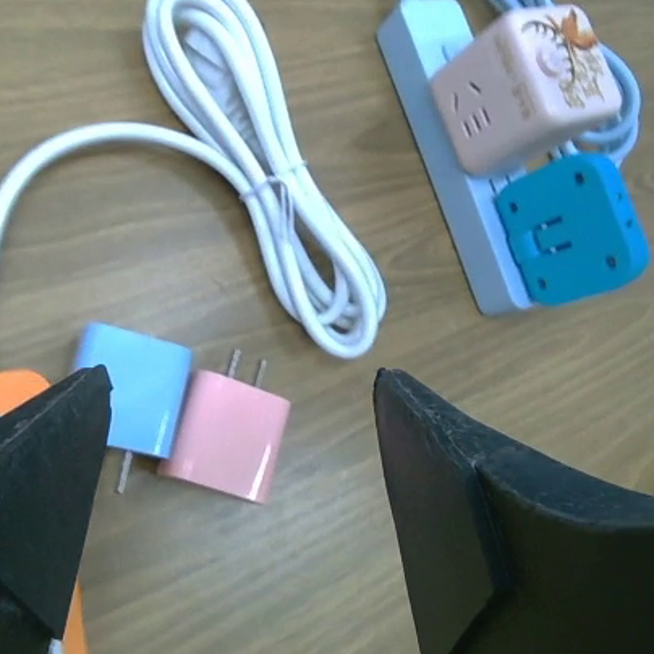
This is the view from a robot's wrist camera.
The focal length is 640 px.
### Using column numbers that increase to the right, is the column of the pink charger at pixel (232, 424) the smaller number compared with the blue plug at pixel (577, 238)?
yes

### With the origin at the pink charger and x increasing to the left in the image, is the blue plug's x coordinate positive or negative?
negative

